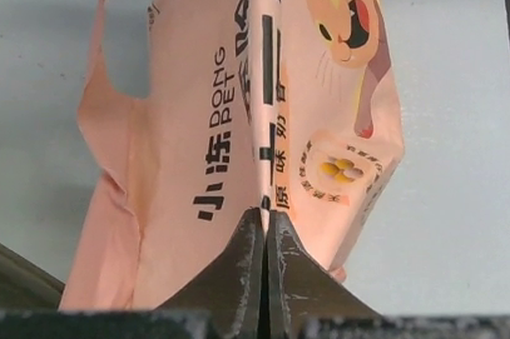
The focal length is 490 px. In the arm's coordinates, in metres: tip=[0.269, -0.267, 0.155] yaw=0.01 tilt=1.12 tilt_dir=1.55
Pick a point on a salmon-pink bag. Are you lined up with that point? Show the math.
Salmon-pink bag: pixel (271, 111)
Going straight down, the gripper lands at: (267, 211)
Error right in the image ≈ 0.000 m
Error up in the image ≈ 0.025 m
Image right, in the arm's axes = (cos(yaw), sin(yaw)) = (cos(0.01), sin(0.01)) = (1.000, 0.010)
Image up, in the arm's axes = (-sin(yaw), cos(yaw)) = (-0.010, 1.000)
Move = error right · image right + error up · image up = 0.000 · (1.000, 0.010) + 0.025 · (-0.010, 1.000) = (0.000, 0.025) m
Target = tip + move = (0.269, -0.267) + (0.000, 0.025) = (0.269, -0.242) m
Length of the move = √(0.000² + 0.025²) = 0.025 m
Lined up (within 0.02 m)? 0.025 ≥ 0.02, so no
